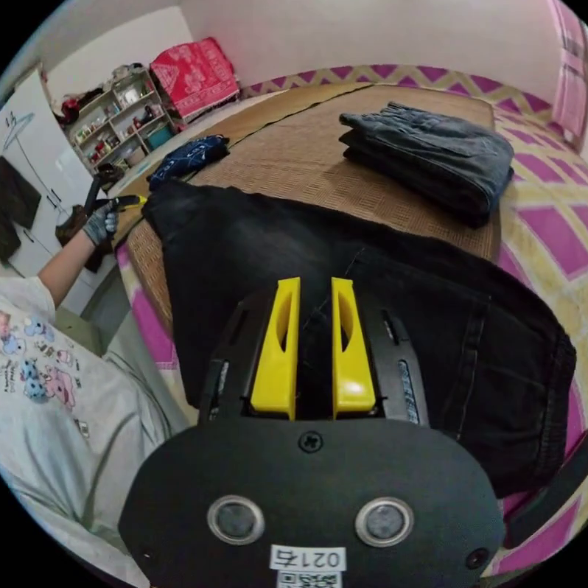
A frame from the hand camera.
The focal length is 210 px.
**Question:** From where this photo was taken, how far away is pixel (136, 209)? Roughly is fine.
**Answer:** About 28 inches

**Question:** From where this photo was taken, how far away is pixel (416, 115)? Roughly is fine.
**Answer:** About 12 inches

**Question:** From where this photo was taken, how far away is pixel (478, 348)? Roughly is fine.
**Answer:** About 6 inches

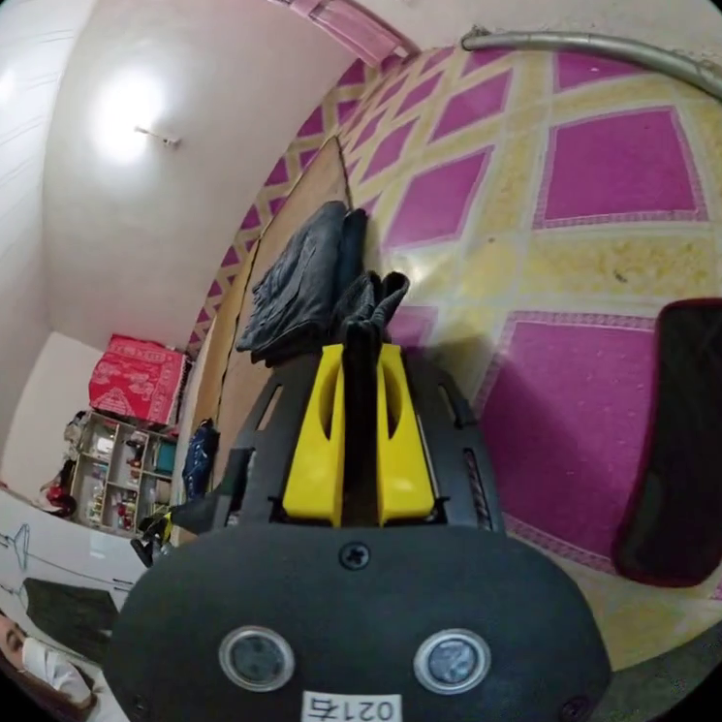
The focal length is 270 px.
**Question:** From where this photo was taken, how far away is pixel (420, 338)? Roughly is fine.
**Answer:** About 12 inches

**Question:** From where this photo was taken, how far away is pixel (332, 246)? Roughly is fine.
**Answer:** About 18 inches

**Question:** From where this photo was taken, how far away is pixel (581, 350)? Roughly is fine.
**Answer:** About 7 inches

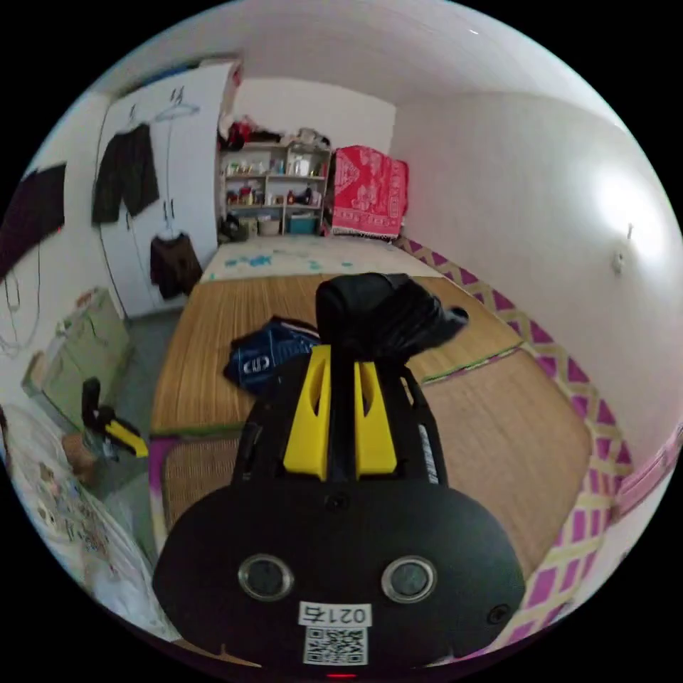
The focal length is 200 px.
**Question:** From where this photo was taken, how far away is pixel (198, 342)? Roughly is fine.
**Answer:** About 24 inches

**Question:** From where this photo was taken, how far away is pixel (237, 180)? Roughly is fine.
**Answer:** About 61 inches

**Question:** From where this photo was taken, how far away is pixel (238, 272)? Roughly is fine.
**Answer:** About 44 inches

